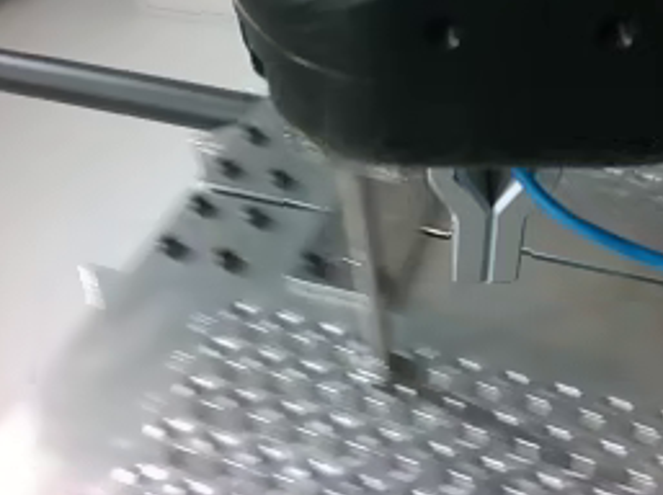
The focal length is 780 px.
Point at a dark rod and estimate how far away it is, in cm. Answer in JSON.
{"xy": [199, 106], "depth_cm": 51.3}
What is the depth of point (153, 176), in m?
1.522
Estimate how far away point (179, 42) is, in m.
1.846
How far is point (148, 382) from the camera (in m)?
0.316
